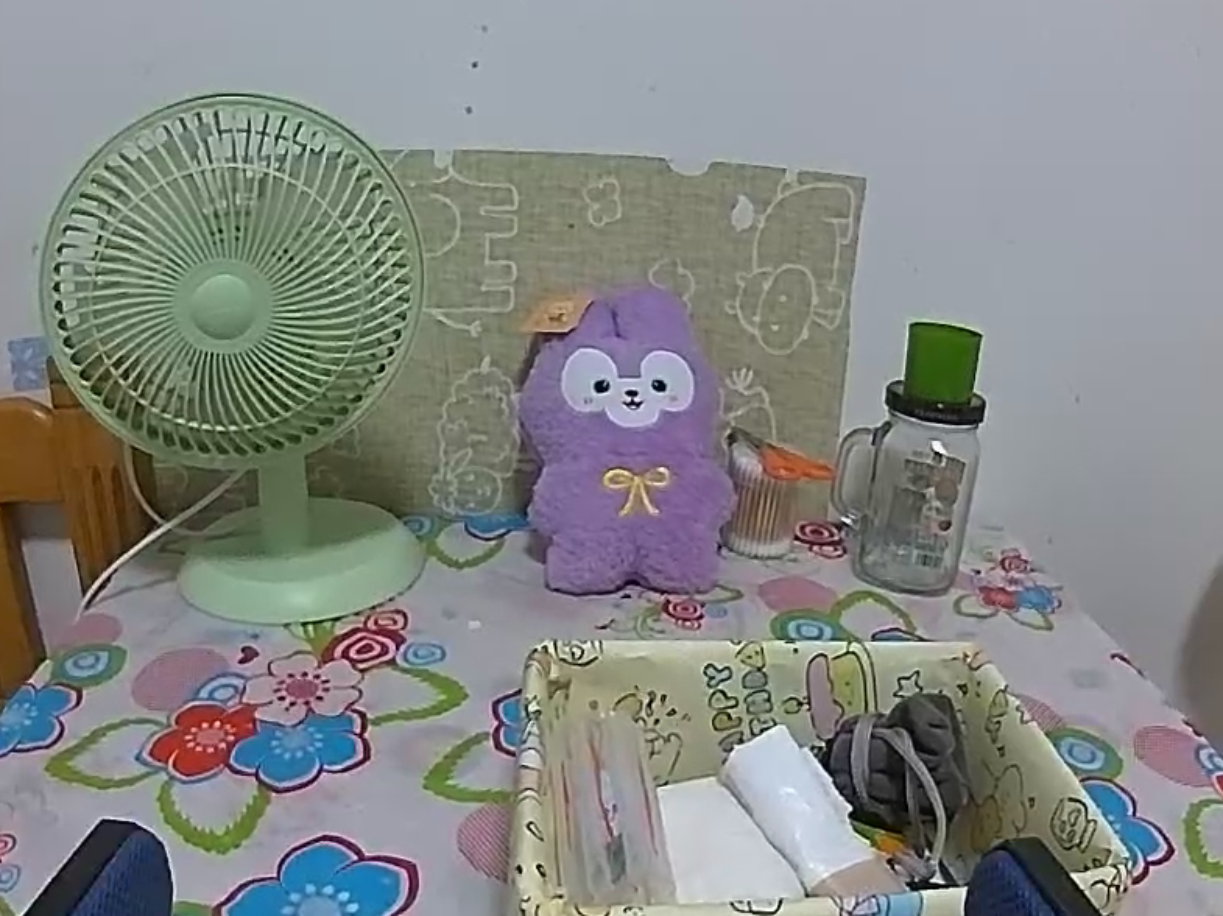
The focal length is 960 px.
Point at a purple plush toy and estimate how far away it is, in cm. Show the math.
Pixel: (627, 447)
Edge pixels: (532, 453), (721, 434)
Size in pixels = √((721 − 532)² + (453 − 434)²) = 190 px
Physical size ≈ 13.0 cm
Depth = focal length × physical size ÷ size in pixels = 960 × 13.0 ÷ 190 = 65.7 cm
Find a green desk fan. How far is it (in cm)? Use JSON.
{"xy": [242, 340], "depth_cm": 47.4}
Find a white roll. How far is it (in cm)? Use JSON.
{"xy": [785, 787], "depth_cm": 32.1}
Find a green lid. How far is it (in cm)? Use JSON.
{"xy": [943, 363], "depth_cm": 59.5}
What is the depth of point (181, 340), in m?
0.467
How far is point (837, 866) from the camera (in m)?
0.296
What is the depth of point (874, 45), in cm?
62.9
